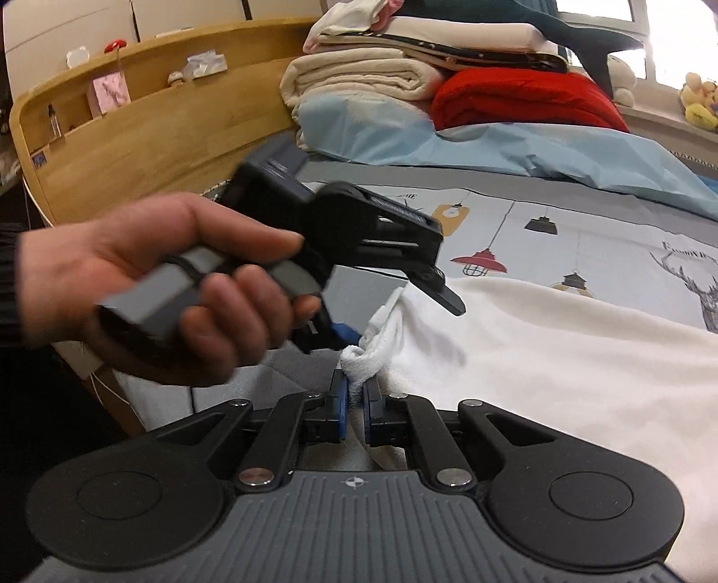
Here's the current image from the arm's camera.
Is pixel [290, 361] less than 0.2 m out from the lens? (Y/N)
N.
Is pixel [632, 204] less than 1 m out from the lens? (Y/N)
Y.
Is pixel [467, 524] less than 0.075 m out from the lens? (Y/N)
Y.
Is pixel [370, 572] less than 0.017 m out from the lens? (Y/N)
N.
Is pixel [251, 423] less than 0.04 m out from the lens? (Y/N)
N.
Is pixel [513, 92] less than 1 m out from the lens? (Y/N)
Y.
